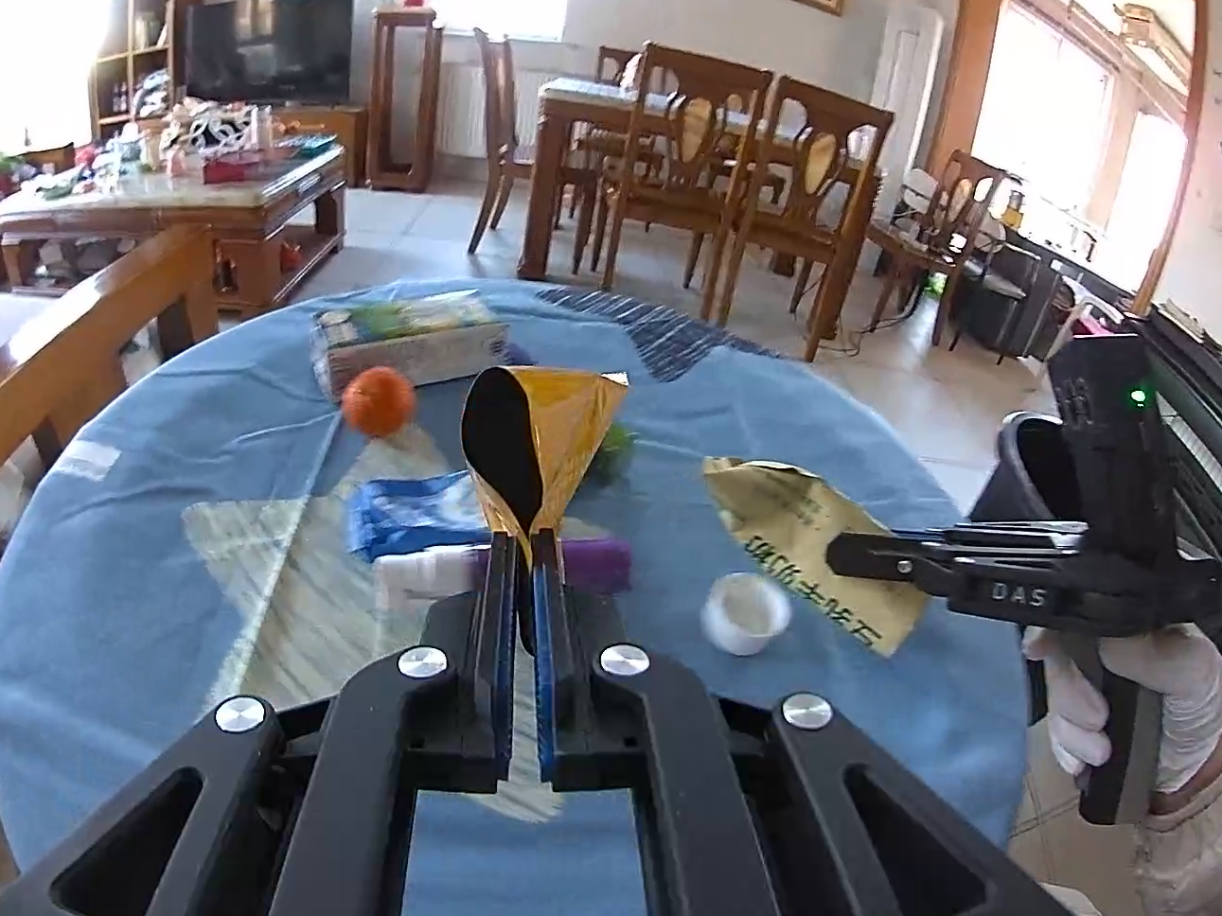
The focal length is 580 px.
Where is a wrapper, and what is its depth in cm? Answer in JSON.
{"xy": [803, 541], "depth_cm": 23.9}
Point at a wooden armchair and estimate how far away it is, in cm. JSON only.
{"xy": [64, 380], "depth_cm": 68.0}
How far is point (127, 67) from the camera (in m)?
2.869
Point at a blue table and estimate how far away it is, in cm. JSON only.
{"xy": [178, 456], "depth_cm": 28.8}
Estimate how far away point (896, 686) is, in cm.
20.9
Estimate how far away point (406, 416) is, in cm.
32.9
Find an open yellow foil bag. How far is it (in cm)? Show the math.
Position in the image: (566, 437)
Opposite edges: (462, 415), (584, 475)
Span in pixels = √((584 − 462)² + (475 − 415)²) = 136 px
Real span ≈ 3.2 cm
Distance from the camera = focal length × real span ÷ span in pixels = 580 × 3.2 ÷ 136 = 13.6 cm
